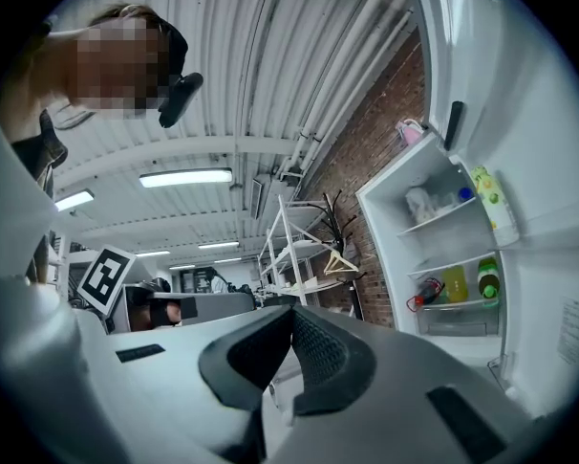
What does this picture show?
It shows a gripper's view of an open white fridge with a few items inside, in a large room with a brick wall and strip lights.
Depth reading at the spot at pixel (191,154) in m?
about 1.69 meters
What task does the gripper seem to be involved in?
Handling items in an open fridge
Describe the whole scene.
A wide-angle view past a dark two-fingered gripper shows an indoor workspace with a white corrugated ceiling, strip lights and a brick wall. On the right, an open white fridge holds a few bottles and other items, while white shelving and a coat hanger are visible near the middle. On the left are a person with a blurred face and a black-and-white square marker.
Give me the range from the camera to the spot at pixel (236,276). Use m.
about 4.15 meters
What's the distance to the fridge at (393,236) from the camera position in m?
about 0.63 meters
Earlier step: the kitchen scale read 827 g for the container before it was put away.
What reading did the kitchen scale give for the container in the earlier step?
The kitchen scale read 827 g.
